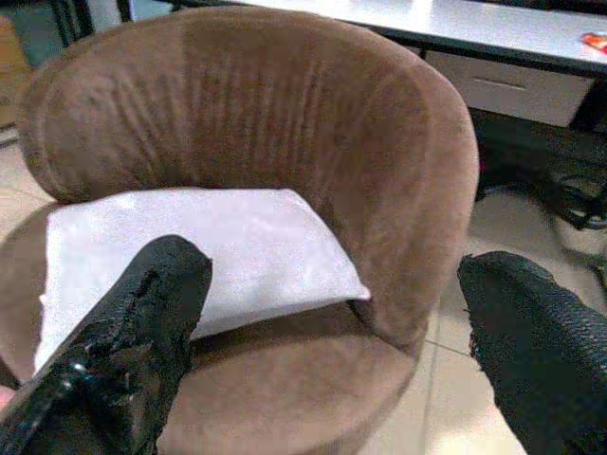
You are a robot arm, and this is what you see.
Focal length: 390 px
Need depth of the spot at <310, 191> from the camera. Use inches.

Approximately 29.3 inches.

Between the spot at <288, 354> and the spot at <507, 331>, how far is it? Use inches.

Approximately 20.0 inches.

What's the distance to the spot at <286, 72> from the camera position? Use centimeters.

Approximately 72.1 centimeters.

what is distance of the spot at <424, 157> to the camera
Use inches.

Approximately 20.8 inches.

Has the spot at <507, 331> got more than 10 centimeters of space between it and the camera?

No.

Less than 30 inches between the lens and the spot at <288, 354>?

Yes.

